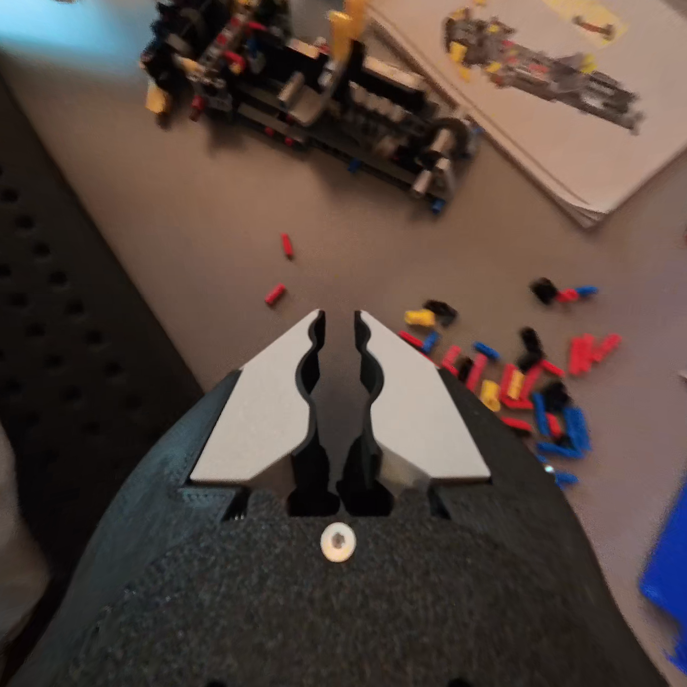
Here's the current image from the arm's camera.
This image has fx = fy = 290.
The range from the camera to the grey table at (208, 238) is 8 inches.
Of the part-built chassis at (327, 97) and the surface at (424, 19), the lower depth value goes to the part-built chassis at (327, 97).
Between the surface at (684, 505) and the instruction booklet at (557, 122), the nearer to the camera turns out to be the surface at (684, 505).
Relative to the camera, the surface at (78, 204) sits at a depth of 7 inches.
The surface at (78, 196) lies at roughly 8 inches from the camera.
